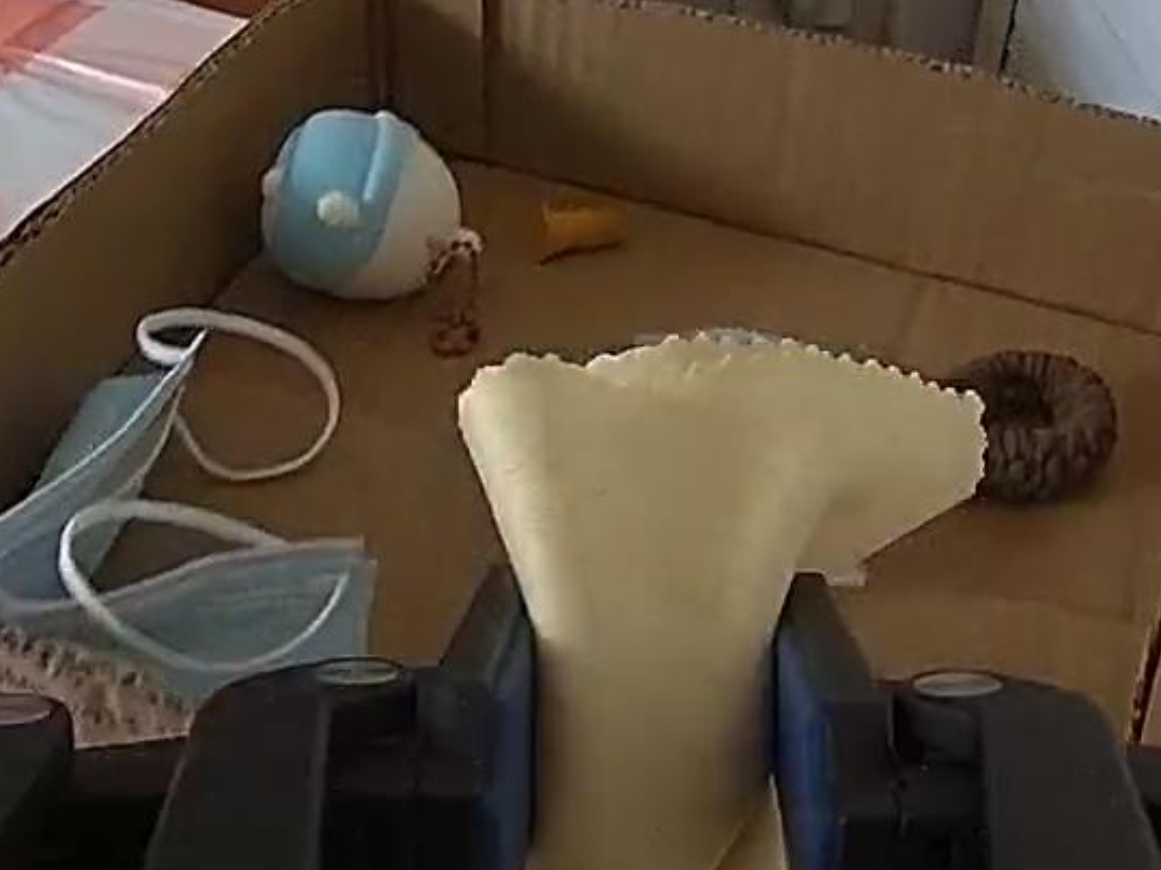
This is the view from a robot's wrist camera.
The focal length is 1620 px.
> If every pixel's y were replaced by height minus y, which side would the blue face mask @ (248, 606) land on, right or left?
left
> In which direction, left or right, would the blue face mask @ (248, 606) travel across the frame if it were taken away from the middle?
left
